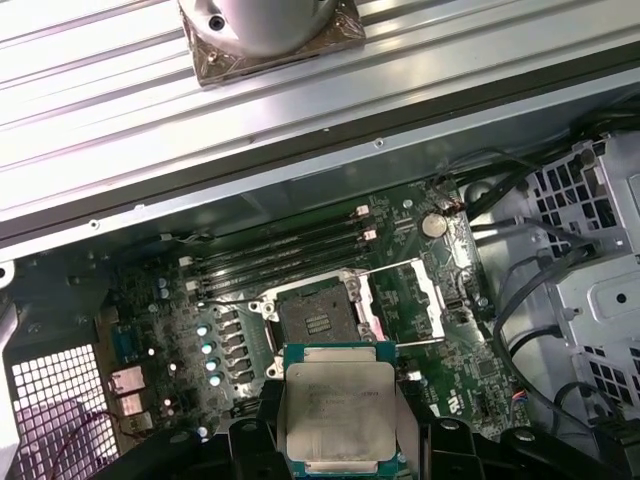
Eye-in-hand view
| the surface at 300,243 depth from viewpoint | 328 mm |
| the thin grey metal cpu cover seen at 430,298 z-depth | 317 mm |
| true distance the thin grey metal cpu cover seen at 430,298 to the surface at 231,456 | 243 mm |
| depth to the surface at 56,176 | 360 mm |
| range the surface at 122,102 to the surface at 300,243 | 218 mm |
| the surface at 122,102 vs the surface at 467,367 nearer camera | the surface at 467,367 |
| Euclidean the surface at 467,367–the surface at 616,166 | 179 mm |
